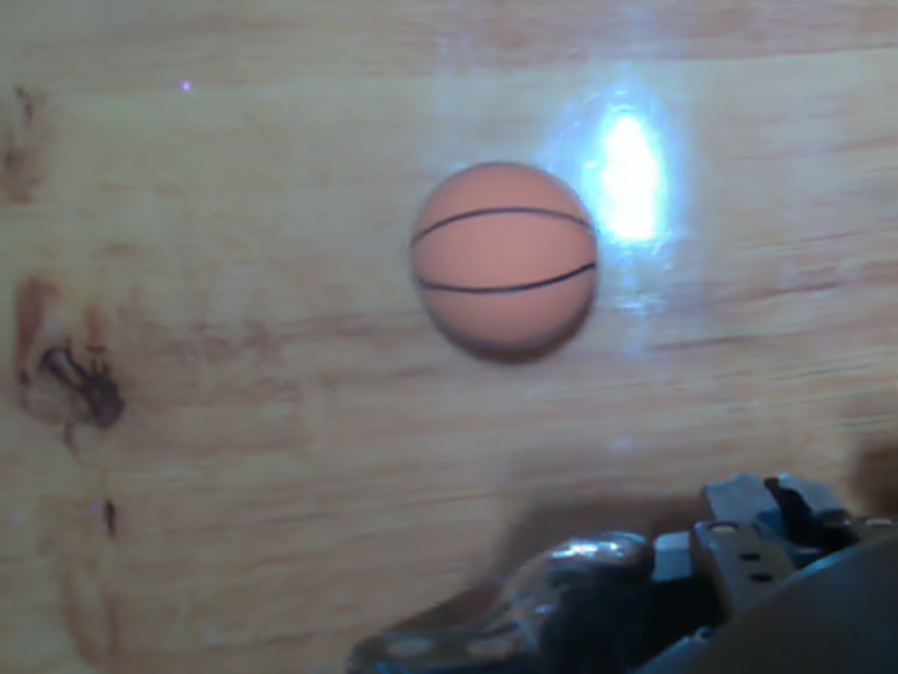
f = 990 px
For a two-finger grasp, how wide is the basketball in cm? 5.6 centimetres
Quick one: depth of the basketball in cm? 28.9 centimetres
